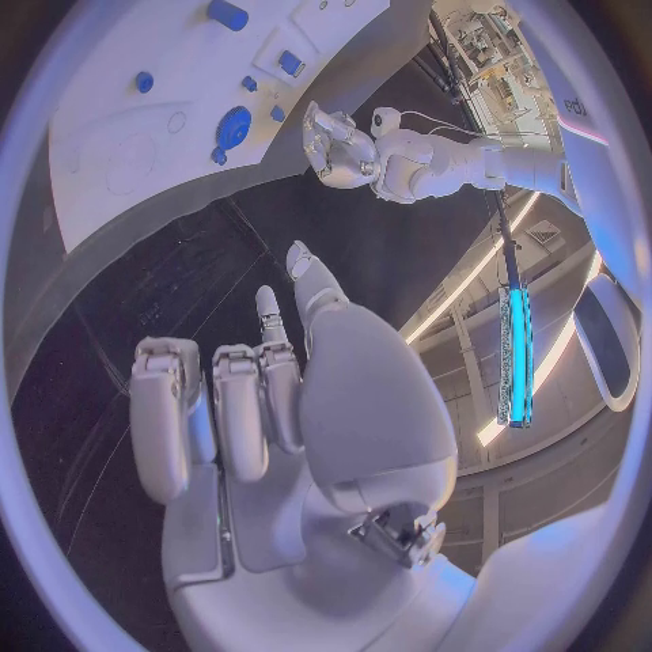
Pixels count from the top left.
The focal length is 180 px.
the spot at pixel <402, 261> to the spot at pixel <406, 292> dist (cm):
20.5
distance from camera to the spot at pixel <193, 272> (cm):
67.6
the spot at pixel <446, 352> range from camera (cm):
251.7
depth at the spot at pixel <406, 292> (cm):
124.3
additional distance the spot at pixel <363, 245> beyond the spot at pixel <290, 148> (cm):
64.3
